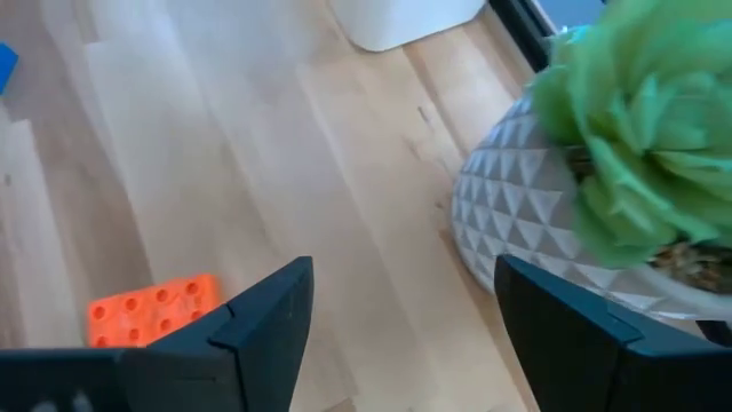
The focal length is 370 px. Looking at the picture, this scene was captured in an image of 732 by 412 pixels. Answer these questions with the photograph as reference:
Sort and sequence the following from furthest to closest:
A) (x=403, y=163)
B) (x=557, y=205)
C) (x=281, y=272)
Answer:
(x=403, y=163)
(x=557, y=205)
(x=281, y=272)

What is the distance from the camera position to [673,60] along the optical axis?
0.384 feet

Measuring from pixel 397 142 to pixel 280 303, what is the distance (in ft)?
0.701

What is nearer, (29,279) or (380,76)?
(29,279)

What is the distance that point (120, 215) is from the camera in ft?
0.768

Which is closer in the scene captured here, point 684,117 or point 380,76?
point 684,117

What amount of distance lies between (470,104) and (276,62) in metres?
0.155

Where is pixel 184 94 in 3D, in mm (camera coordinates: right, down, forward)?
(-135, -81, 265)

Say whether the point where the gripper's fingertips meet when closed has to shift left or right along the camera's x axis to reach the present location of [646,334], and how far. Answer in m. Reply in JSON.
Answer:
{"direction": "right", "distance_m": 0.035}

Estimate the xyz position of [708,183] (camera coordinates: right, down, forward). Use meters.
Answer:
(0.101, -0.007, 0.111)

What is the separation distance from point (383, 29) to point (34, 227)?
263 millimetres

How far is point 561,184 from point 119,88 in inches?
11.33

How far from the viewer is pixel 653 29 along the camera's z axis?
121 mm

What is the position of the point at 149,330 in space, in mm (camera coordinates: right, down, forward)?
(-121, 66, 198)

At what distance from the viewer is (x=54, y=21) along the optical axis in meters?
0.269

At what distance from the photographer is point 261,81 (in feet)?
0.906

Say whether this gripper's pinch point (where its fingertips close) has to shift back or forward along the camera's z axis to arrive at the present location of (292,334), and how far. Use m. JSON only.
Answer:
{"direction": "back", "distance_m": 0.024}

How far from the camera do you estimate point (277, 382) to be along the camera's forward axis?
3.01 inches

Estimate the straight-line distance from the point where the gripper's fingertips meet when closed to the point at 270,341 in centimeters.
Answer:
4.9

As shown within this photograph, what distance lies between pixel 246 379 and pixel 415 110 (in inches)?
9.97

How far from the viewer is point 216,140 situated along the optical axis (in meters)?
0.258

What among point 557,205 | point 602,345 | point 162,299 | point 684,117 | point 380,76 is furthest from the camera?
point 380,76

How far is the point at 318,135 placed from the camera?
26.9 centimetres

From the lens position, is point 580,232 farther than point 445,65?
No

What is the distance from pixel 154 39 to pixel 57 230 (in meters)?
0.152

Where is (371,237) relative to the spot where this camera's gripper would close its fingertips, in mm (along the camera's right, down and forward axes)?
(-11, 2, 143)

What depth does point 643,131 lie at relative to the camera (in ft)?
0.372
